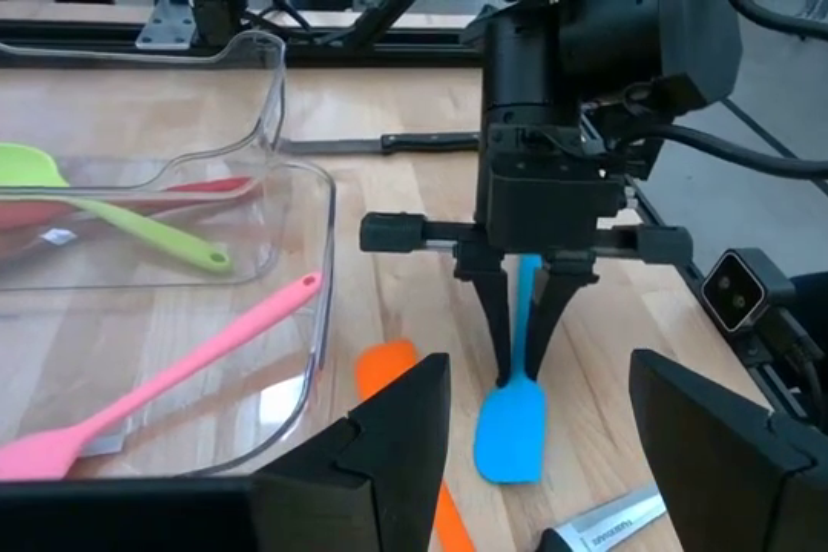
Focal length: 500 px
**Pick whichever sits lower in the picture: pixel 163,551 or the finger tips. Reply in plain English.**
In the picture, pixel 163,551 appears lower than the finger tips.

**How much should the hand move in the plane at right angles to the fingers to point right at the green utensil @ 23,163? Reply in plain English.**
Lining the jaws up with the green utensil @ 23,163 requires a translation of 34.6 centimetres left and 1.5 centimetres up.

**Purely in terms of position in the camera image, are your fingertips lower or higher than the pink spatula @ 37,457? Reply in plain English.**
In the camera image, the fingertips appear higher than the pink spatula @ 37,457.

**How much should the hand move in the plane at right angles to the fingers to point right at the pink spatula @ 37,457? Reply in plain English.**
Lining the jaws up with the pink spatula @ 37,457 requires a translation of 22.6 centimetres left and 10.4 centimetres down.

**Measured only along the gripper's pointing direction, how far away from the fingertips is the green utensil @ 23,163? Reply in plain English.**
The axial distance from the jaws to the green utensil @ 23,163 is 26.3 centimetres.

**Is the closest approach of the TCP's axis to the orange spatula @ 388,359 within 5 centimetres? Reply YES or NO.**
NO

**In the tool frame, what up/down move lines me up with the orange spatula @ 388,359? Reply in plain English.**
The TCP, moving up or down in the gripper frame to center on the orange spatula @ 388,359, needs to go 9.6 centimetres down.

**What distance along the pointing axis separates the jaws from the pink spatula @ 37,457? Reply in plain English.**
The forward offset of the pink spatula @ 37,457 from the gripper's fingertips along the gripper's axis is 9.4 centimetres.

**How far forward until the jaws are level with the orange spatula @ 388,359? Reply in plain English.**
Ignoring sideways offset, the orange spatula @ 388,359 is ahead of the fingertips along the gripper's pointing direction by 17.8 centimetres.

